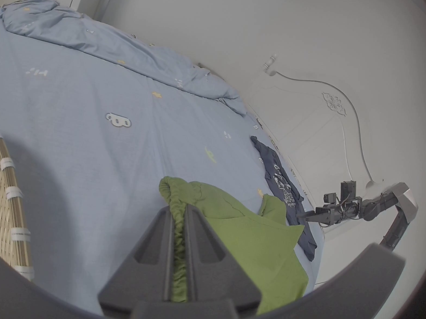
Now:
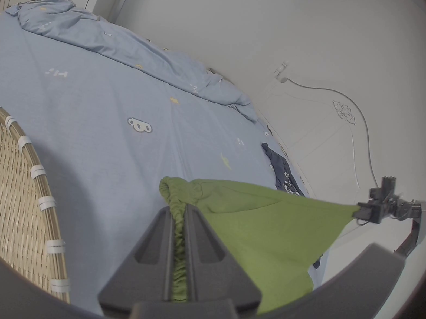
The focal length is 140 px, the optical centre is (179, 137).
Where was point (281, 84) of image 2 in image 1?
[270, 77]
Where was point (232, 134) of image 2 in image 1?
[219, 128]
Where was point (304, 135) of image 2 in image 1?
[293, 127]
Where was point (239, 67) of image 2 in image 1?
[227, 61]
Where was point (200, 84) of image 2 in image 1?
[185, 78]
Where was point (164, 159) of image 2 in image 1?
[142, 153]
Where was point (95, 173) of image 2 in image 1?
[69, 169]
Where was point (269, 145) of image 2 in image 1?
[259, 138]
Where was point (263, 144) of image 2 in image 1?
[251, 137]
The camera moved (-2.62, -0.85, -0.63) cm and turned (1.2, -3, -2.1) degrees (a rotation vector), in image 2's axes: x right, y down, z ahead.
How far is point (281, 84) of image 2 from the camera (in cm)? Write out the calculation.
Same point in image 1: (270, 77)
Lens distortion: too large to triangulate
Depth ≈ 105.4 cm
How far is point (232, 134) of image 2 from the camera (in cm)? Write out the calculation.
Same point in image 1: (219, 128)
Lens distortion: small
Without the rotation = (219, 128) rotated by (-1.2, 3, 2.1) degrees = (227, 132)
Disparity in x = 227 − 232 = -5 px, too small to triangulate
Depth ≈ 52.1 cm
